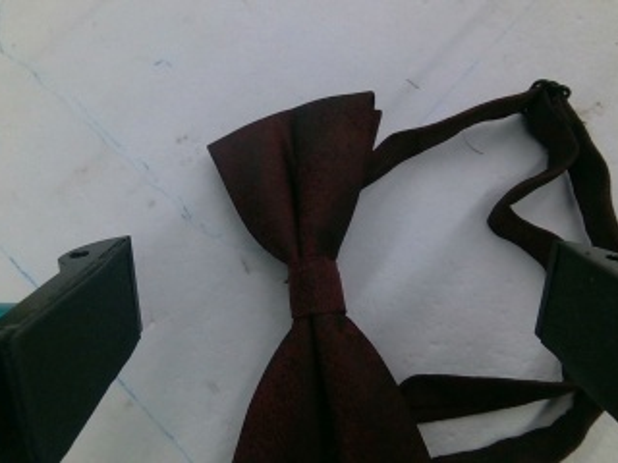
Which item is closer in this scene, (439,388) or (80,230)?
(439,388)

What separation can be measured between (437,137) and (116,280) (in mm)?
110

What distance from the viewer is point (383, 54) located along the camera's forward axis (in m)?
0.158

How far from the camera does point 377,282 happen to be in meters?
0.136

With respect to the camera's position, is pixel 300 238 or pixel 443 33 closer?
pixel 300 238

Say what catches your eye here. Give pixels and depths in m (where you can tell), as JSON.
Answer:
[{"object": "strap", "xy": [562, 147], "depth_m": 0.136}, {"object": "bow tie", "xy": [311, 290]}]

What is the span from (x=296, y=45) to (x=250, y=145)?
52 millimetres

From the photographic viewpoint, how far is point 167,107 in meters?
0.156

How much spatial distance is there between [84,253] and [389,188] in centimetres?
9.7

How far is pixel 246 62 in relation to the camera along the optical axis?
159mm

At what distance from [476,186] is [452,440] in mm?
81

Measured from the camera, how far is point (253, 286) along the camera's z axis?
0.450 feet

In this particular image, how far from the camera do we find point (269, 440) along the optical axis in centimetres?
11.2

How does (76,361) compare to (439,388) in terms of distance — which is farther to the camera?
(439,388)

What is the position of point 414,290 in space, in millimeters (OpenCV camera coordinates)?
(34, 19, 135)

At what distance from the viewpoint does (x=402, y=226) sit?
0.461 feet

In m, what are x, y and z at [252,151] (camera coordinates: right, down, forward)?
(-0.018, -0.026, 0.134)

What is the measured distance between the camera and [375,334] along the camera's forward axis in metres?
0.132
